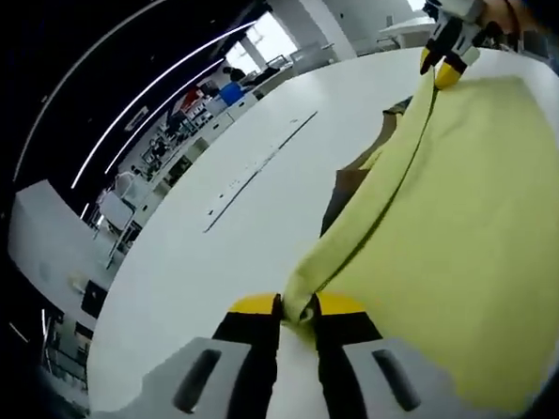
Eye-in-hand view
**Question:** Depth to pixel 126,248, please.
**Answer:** 223.3 cm

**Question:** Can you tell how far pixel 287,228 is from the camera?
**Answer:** 18.5 cm

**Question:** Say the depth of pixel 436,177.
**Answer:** 11.3 cm

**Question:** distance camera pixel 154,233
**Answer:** 51.3 cm

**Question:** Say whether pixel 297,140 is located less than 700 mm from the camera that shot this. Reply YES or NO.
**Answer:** YES

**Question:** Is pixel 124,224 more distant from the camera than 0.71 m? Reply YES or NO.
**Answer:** YES

